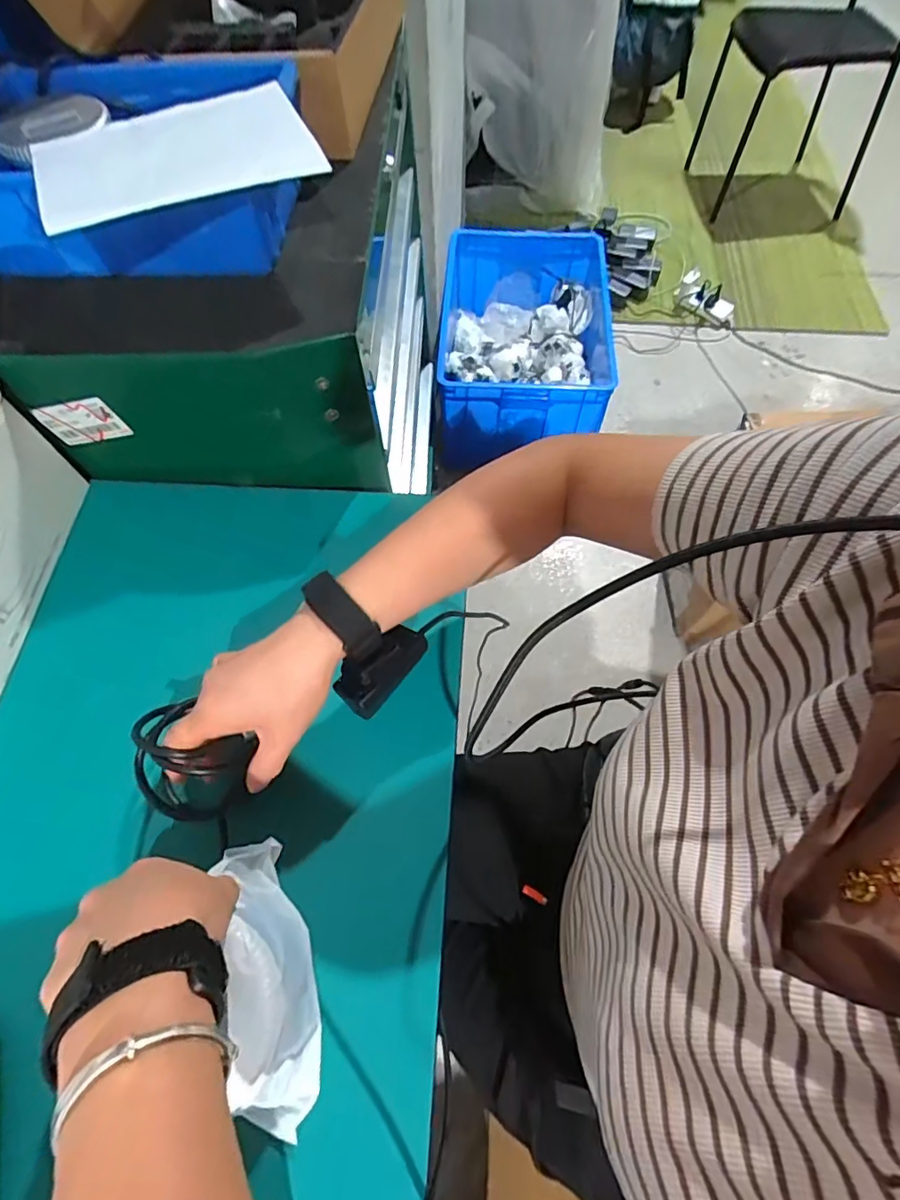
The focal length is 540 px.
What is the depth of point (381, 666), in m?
0.366
